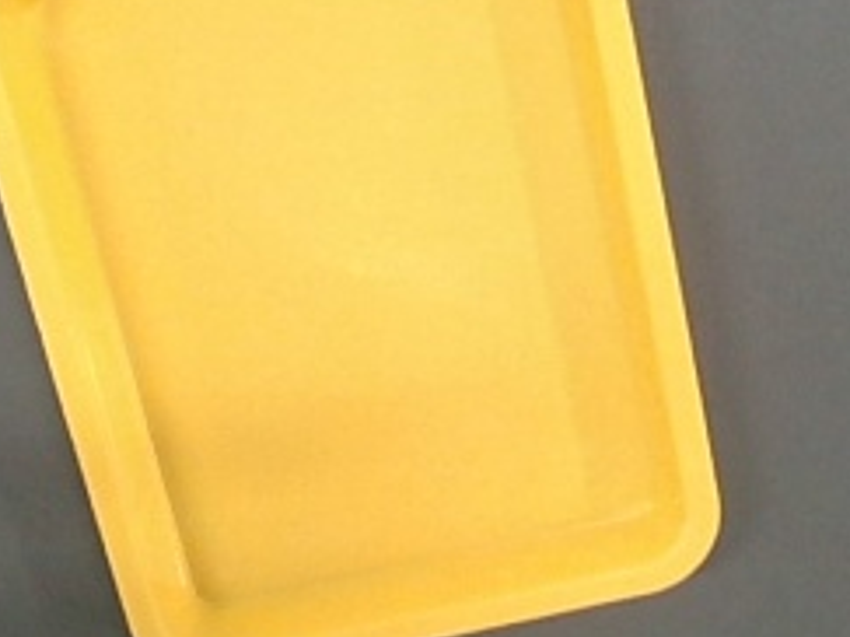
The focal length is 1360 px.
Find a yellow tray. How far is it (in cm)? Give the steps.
Position in the image: (327, 250)
Endpoints: (39, 329), (661, 193)
Size in pixels = √((661 - 39)² + (329 - 193)²) = 637 px
True size ≈ 26.6 cm
Distance from the camera = focal length · true size / size in pixels = 1360 · 26.6 / 637 = 56.8 cm
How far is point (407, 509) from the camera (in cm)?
61.6
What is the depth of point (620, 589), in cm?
60.1
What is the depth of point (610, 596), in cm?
60.1
